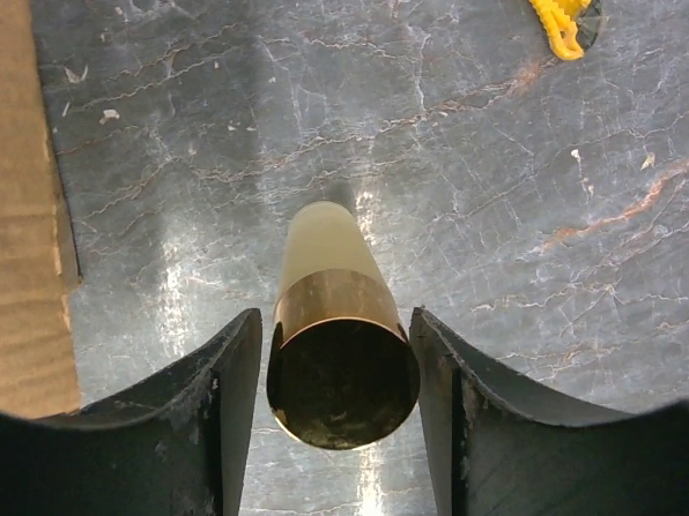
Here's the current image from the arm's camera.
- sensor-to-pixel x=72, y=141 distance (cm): 25
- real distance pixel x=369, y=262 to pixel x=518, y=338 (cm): 19
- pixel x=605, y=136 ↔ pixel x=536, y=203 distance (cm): 5
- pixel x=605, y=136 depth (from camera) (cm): 27
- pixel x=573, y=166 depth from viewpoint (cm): 27
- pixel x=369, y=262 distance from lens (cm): 16
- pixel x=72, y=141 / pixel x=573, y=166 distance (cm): 29
